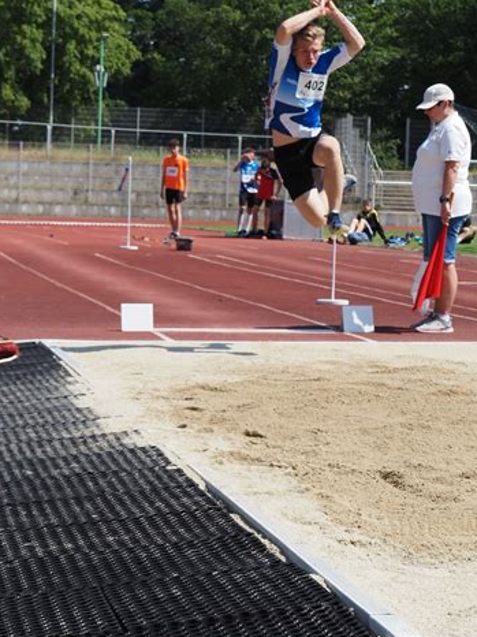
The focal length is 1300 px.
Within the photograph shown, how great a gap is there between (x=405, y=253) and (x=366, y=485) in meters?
20.0

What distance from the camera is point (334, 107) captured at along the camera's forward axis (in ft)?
205

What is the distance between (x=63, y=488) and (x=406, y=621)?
1.95 m

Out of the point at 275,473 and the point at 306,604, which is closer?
the point at 306,604

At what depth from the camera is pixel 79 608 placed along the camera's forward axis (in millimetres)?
3619

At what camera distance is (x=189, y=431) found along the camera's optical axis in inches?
237

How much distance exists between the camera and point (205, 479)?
5003 mm

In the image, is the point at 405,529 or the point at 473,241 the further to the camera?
the point at 473,241

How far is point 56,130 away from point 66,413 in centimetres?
3815

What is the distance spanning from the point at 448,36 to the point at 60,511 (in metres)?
57.2

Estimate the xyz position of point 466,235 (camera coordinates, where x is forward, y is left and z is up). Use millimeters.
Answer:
(26090, -4586, 1660)

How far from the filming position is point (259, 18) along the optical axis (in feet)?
208

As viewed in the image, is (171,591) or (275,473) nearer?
(171,591)

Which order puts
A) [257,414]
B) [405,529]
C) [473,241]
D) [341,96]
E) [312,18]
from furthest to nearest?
[341,96] > [473,241] > [312,18] > [257,414] > [405,529]

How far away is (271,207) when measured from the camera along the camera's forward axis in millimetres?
29082

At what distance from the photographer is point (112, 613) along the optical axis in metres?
3.59

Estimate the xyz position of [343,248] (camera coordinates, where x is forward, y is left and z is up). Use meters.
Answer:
(26.32, -2.13, 1.42)

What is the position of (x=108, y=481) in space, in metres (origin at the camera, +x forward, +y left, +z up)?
(5.11, 0.51, -0.64)

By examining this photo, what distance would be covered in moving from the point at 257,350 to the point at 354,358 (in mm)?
774

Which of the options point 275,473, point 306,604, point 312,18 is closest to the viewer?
point 306,604

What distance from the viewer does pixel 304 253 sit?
76.5 ft

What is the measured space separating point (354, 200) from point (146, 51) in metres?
41.1

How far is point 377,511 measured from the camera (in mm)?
4609
